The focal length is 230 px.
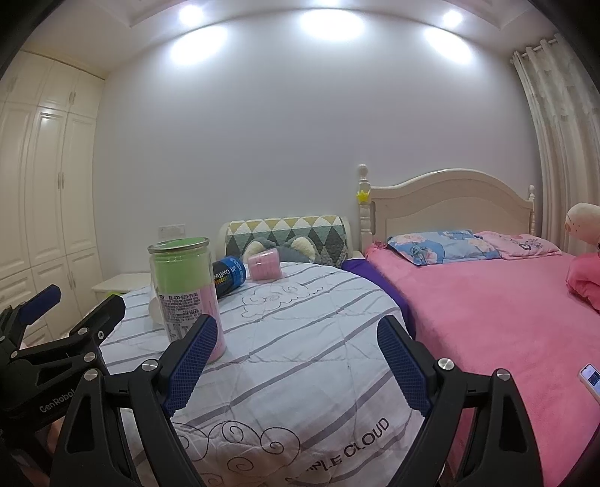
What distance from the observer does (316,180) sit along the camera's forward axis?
1.337 m

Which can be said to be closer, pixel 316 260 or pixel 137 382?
pixel 137 382

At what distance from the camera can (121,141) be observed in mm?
1316

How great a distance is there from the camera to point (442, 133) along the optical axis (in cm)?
119.2

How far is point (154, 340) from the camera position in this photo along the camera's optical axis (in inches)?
9.92

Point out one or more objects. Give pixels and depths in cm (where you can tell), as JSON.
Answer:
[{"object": "phone", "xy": [591, 378]}, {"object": "pink bed", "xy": [507, 318]}, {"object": "pink cup", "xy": [265, 265], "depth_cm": 49.2}]

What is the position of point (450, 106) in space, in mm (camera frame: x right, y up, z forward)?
(1118, 1089, 1128)

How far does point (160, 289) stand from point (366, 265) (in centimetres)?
95.8

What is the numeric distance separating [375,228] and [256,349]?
1.258 meters

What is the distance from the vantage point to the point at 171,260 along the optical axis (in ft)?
0.629

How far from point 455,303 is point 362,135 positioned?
3.662 ft

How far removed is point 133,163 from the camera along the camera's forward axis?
53.60 inches

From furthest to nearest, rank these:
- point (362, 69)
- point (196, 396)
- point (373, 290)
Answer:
point (362, 69) → point (373, 290) → point (196, 396)

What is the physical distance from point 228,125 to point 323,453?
1.589m

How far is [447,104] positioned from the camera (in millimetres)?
1127

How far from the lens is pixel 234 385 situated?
0.606 feet

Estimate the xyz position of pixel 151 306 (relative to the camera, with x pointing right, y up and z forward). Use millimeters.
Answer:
(-210, -73, 284)

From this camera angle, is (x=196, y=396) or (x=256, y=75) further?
(x=256, y=75)
